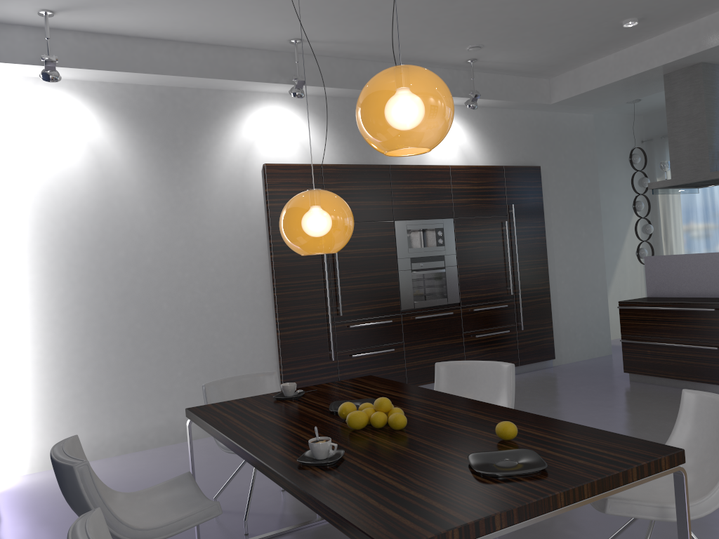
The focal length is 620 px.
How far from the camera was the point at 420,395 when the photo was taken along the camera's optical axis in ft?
10.2

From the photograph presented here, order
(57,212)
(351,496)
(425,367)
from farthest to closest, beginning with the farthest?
(425,367) > (57,212) > (351,496)

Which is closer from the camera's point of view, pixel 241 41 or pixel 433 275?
pixel 241 41

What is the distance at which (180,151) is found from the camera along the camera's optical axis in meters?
5.64

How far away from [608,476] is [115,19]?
15.4 feet

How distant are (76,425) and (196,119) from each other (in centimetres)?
285

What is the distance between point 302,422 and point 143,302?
3159mm

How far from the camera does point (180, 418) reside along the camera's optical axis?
5565 mm

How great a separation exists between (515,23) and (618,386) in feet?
12.2

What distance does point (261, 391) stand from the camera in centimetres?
408

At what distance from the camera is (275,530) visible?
3.52 metres

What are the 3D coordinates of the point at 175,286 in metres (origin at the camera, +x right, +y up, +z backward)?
(-1.65, -0.15, -5.58)

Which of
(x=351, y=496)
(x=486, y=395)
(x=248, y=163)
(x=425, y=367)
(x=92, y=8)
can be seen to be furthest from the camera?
(x=425, y=367)

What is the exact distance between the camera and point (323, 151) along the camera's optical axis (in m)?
6.33

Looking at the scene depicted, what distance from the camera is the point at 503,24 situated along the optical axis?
556 centimetres

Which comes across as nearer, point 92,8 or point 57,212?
point 92,8

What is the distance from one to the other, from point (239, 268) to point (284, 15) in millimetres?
2275

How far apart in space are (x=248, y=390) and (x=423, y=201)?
348cm

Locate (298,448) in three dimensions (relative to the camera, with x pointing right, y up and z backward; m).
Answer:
(-0.23, -0.68, -2.37)

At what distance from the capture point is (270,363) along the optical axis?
599 cm

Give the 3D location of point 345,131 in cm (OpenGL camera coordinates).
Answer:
(-15, 143, -646)

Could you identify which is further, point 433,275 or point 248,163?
point 433,275

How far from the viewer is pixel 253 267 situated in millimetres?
5934
